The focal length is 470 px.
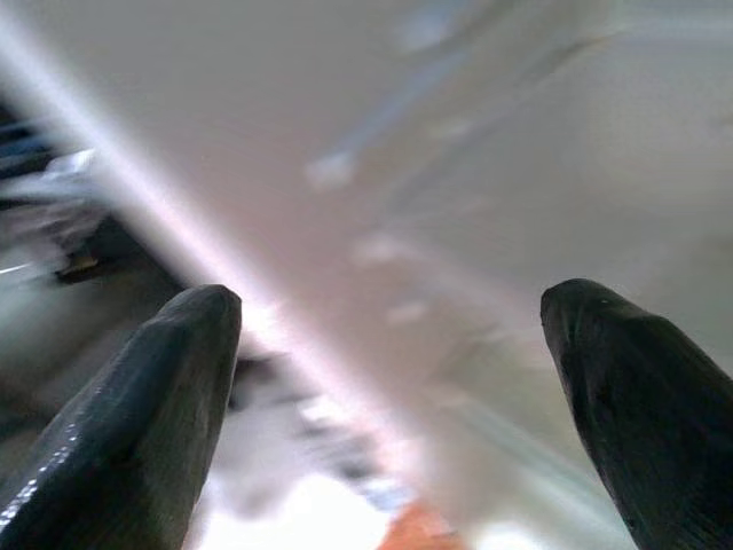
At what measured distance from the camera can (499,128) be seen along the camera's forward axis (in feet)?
1.110

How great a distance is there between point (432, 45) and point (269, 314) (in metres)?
0.190

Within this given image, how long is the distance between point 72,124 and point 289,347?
0.554 feet

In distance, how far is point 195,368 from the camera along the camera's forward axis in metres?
0.070

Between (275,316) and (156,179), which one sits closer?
(156,179)

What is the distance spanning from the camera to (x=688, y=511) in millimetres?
61

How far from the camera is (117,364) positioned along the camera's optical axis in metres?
0.065

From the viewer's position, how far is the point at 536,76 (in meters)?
0.344

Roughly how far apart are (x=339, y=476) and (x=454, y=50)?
0.778 m

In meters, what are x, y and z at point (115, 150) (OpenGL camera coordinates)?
(-0.110, 0.055, -0.204)

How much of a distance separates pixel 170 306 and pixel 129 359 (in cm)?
1.8

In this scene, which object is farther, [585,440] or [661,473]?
[585,440]

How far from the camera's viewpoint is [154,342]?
0.069 metres

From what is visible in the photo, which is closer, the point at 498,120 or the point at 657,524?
the point at 657,524

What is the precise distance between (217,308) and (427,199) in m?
0.250

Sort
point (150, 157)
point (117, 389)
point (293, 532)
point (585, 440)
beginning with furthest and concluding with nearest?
point (293, 532) > point (150, 157) > point (585, 440) > point (117, 389)

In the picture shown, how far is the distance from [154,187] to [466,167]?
0.209 m

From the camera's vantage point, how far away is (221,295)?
93mm

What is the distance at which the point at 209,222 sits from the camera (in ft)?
0.786

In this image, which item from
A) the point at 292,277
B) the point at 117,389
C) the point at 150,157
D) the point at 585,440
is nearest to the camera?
the point at 117,389

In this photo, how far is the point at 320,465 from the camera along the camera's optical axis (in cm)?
88.8

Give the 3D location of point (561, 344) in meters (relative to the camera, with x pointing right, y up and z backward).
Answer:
(0.039, -0.014, -0.092)

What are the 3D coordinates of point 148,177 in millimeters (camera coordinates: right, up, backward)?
(-101, 45, -215)
